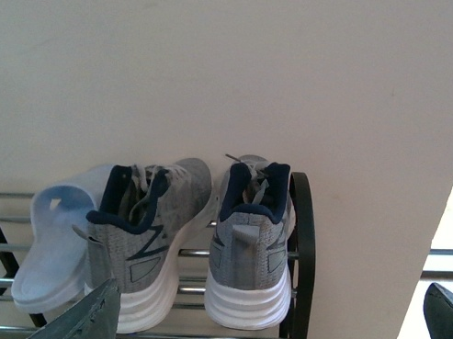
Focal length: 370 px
53 centimeters forward along the gripper axis — would that still leave it short of the pale blue slide at 53,272? Write 1 for yes and 0 for no.
Answer: 0
is the pale blue slide at 53,272 left of the jaws
Write 1 for yes and 0 for no.
Answer: 1
